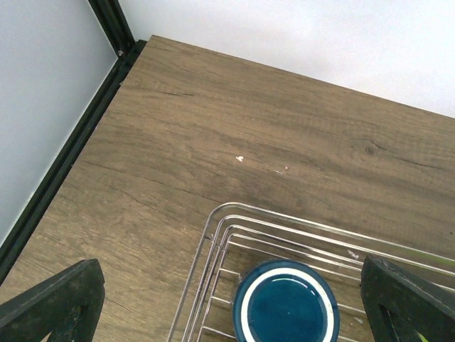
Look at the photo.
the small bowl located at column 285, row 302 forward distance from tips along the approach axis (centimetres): 8.0
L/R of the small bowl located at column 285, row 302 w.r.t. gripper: right
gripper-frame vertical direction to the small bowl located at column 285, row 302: down
